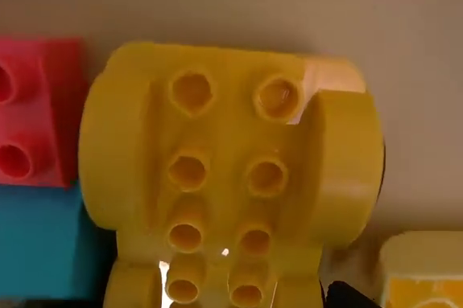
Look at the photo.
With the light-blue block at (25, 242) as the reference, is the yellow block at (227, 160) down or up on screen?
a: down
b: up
b
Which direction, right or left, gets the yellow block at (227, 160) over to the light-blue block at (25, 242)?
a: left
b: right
a
